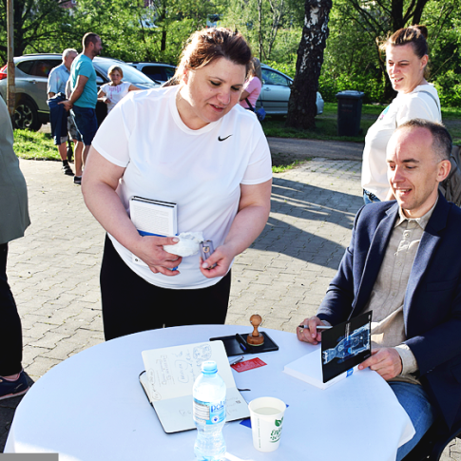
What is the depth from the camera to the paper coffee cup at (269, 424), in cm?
149.3
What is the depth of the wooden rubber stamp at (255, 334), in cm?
211.1
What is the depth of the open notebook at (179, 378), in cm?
174.2
